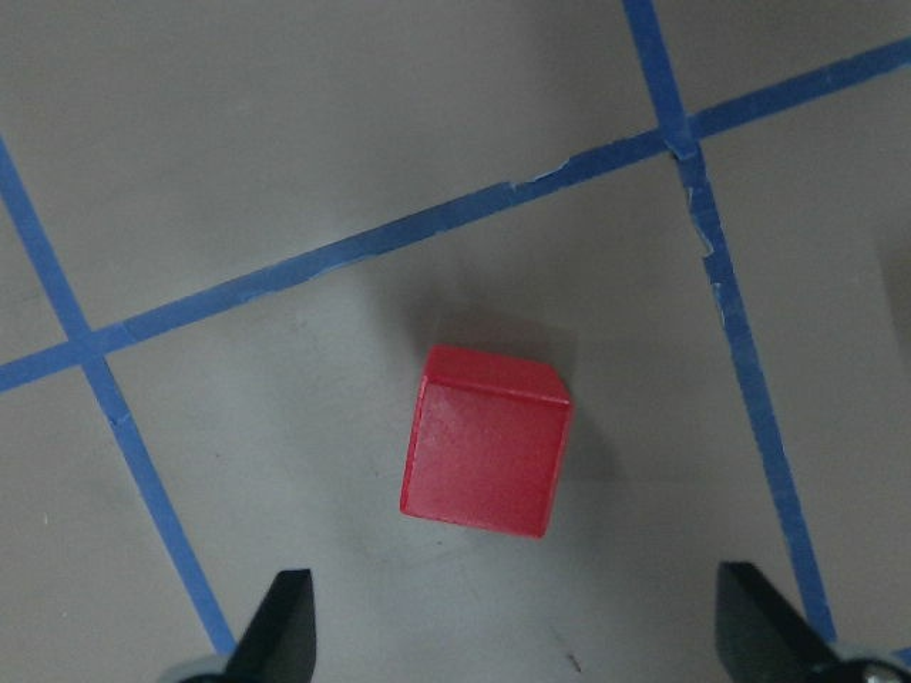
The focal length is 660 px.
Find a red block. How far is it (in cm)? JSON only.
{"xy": [491, 413], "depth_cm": 20.7}
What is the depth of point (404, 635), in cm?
28.0
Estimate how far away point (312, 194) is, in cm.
24.3
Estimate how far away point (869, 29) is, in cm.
22.8
